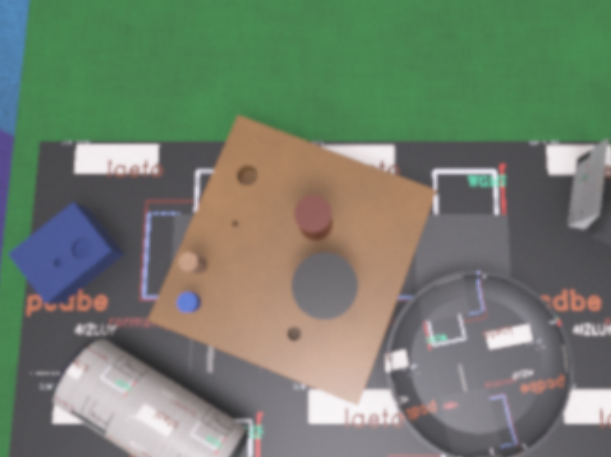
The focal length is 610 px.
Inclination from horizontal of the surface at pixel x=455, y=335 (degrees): 0
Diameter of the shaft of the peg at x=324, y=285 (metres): 0.047
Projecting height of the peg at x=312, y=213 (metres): 0.052
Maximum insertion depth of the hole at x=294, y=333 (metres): 0.017
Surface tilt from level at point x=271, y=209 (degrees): 0
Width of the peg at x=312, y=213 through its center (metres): 0.026
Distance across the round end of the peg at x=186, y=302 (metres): 0.014
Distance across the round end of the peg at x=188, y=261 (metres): 0.013
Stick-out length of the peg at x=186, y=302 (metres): 0.015
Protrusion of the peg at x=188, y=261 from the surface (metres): 0.035
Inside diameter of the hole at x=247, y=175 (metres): 0.016
